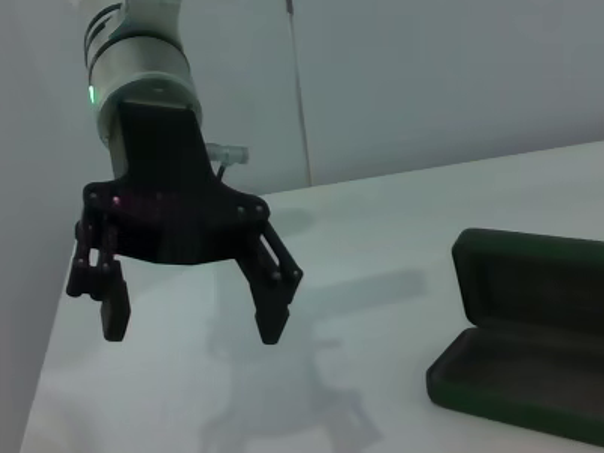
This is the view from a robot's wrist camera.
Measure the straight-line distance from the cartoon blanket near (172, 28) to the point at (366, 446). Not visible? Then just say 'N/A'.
N/A
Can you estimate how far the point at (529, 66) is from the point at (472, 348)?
358 millimeters
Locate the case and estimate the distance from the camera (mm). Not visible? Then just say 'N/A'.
(592, 342), 529 millimeters
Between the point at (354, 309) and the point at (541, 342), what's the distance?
119 millimeters
